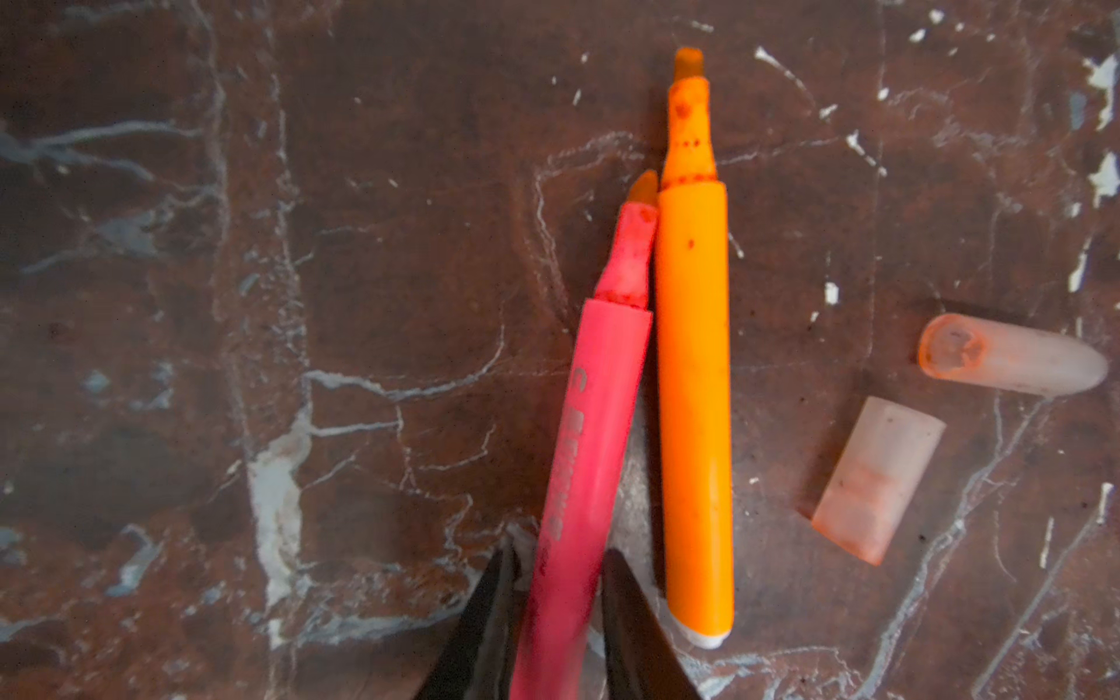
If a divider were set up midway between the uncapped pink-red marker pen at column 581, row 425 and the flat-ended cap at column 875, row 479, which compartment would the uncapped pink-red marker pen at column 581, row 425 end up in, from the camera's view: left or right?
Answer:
left
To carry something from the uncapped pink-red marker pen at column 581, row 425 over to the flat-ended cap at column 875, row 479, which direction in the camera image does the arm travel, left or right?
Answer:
right
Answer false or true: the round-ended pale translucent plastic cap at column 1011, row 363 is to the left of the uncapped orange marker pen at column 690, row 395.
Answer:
false
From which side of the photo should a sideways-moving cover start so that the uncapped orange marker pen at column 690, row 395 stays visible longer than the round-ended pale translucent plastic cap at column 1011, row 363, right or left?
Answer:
right
